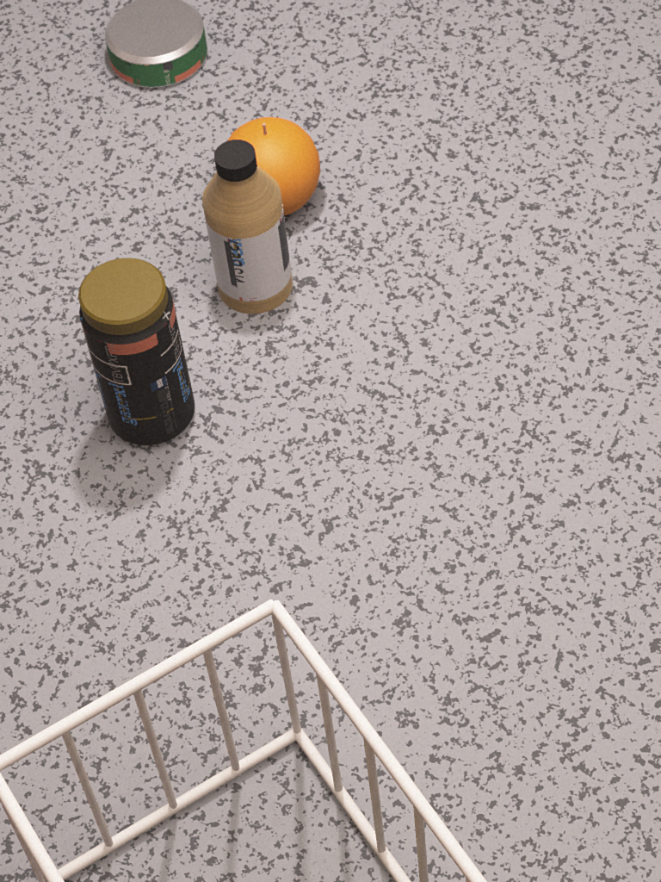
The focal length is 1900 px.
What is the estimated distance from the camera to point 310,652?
3.584 ft

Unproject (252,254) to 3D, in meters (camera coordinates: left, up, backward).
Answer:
(0.058, 0.139, -1.415)

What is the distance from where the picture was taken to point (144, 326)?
1295mm

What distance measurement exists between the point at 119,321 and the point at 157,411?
3.92 inches

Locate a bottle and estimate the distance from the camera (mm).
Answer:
(247, 232), 1395 mm

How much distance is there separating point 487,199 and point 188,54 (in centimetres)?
29.3

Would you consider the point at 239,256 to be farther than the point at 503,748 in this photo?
Yes

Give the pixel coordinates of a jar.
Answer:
(136, 350)

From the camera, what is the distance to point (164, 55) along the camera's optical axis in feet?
5.25

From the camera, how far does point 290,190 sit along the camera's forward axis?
1481mm

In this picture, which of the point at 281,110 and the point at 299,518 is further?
the point at 281,110

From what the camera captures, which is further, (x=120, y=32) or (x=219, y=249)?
(x=120, y=32)

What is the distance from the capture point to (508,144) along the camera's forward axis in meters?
1.56

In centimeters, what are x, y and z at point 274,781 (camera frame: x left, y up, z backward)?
(3.6, -22.1, -123.2)

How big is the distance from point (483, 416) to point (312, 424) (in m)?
0.12

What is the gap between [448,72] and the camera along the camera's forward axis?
5.291 ft

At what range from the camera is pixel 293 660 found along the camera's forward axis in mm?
1285

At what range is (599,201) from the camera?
1513 mm

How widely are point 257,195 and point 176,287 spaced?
0.14 meters
